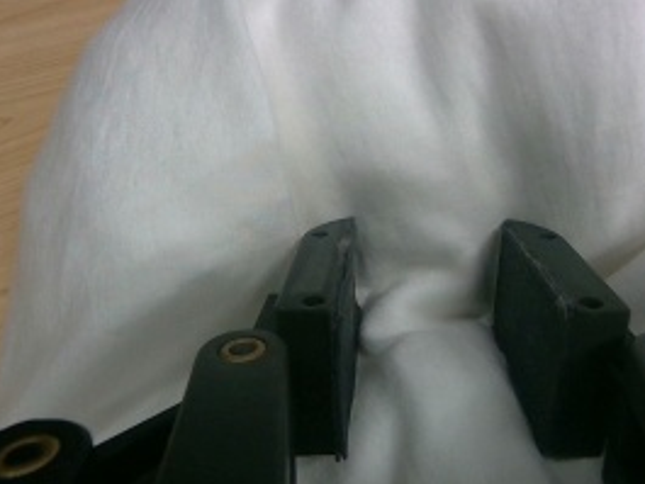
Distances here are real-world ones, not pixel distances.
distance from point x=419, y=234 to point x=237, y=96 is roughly 4.6 centimetres
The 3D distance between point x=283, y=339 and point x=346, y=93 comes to 5.3 centimetres.
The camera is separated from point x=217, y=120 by 10.6 centimetres.
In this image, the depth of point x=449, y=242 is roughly 10.6 centimetres.
